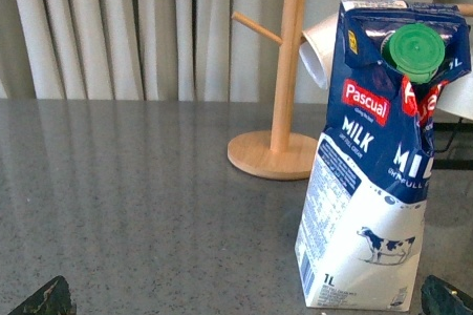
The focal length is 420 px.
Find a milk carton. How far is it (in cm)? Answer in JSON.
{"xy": [374, 156], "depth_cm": 24.3}
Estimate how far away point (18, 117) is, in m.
0.641
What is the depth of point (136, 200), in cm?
43.6
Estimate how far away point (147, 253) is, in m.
0.359
